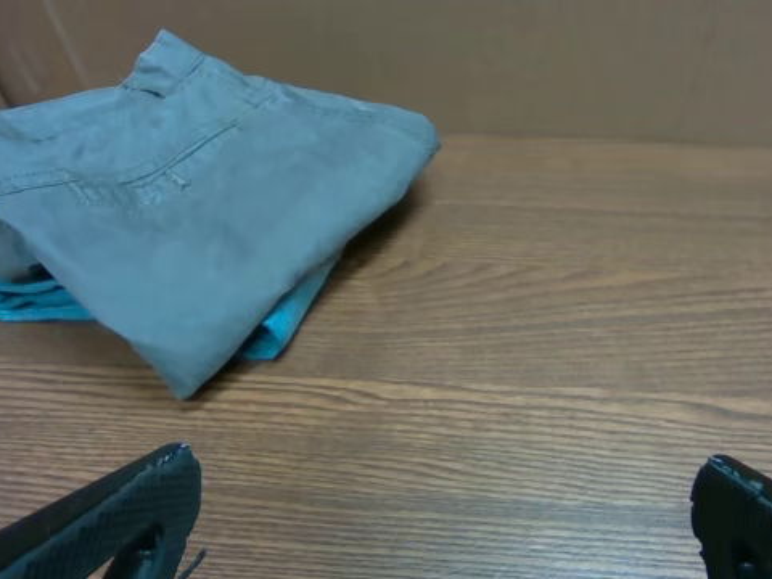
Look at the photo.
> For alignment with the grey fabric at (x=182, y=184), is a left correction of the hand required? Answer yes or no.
Yes.
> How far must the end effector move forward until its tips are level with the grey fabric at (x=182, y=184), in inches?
About 10.4 inches.
